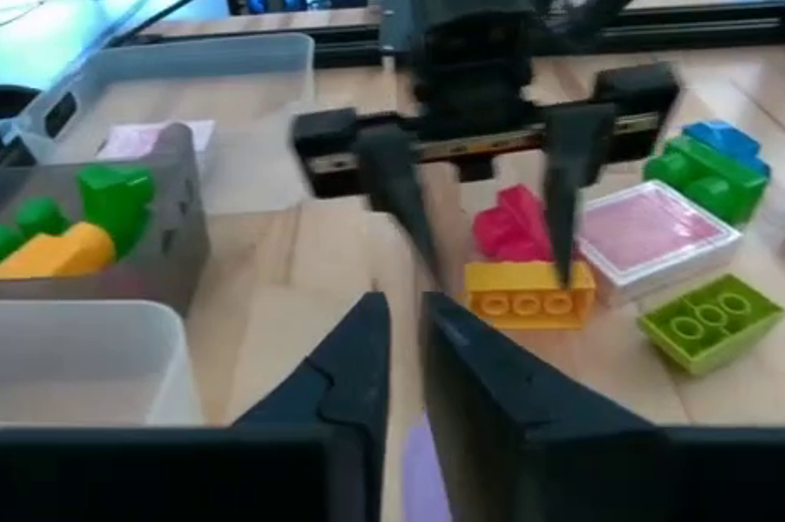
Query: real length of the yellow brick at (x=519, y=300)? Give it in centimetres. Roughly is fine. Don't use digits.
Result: six centimetres
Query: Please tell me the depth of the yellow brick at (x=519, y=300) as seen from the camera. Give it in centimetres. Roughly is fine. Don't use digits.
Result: twenty-eight centimetres
